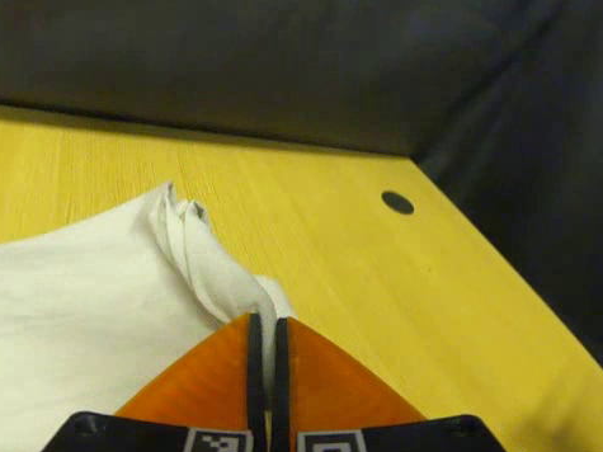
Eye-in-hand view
camera-nearest of the point at column 519, row 404 and the point at column 460, row 109: The point at column 519, row 404.
the point at column 12, row 281-the point at column 164, row 18 closer to camera: The point at column 12, row 281.
the point at column 519, row 404–the point at column 460, row 109 distance: 20.6 inches.
